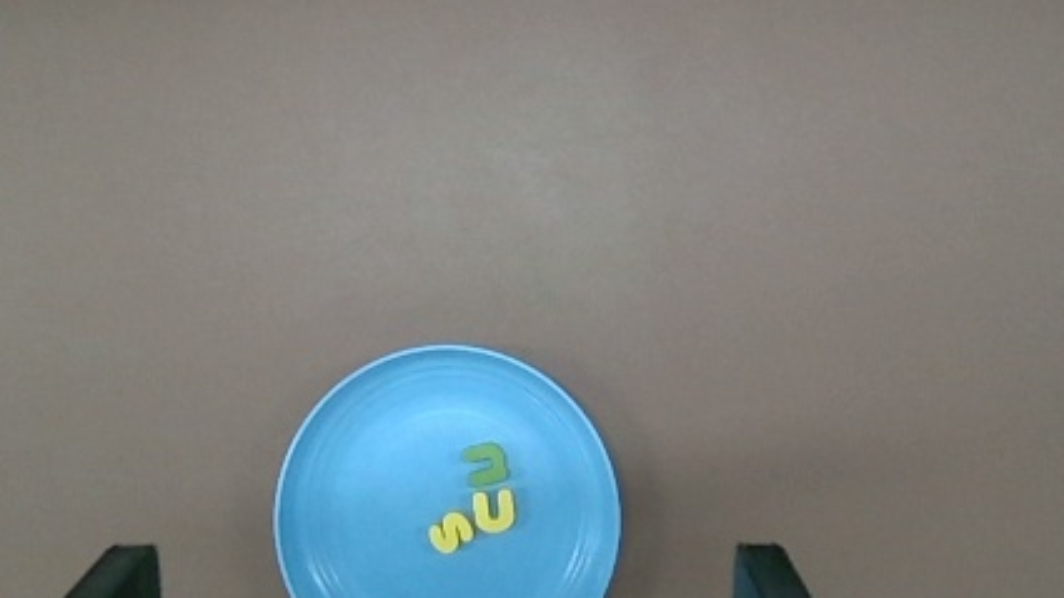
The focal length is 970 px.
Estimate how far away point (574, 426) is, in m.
0.57
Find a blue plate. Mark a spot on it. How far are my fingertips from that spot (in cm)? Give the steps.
Where the fingertips would meet: at (450, 564), depth ≈ 16.4 cm
Blue plate: at (444, 499), depth ≈ 57.3 cm
Ahead = object depth - fingertip depth = 57.3 - 16.4 = 40.9 cm
Right of the fingertips ≈ -2.9 cm
Down from the fingertips ≈ 11.6 cm
Distance = sqrt(ahead^2 + right^2 + down^2) = sqrt(40.9^2 + (-2.9)^2 + 11.6^2) = 42.6 cm
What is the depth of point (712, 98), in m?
0.60
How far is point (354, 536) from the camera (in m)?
0.57
